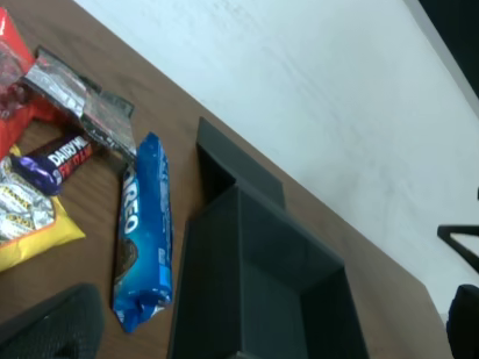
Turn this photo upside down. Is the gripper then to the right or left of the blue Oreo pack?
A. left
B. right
A
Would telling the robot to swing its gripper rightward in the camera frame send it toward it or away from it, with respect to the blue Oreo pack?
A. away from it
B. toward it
A
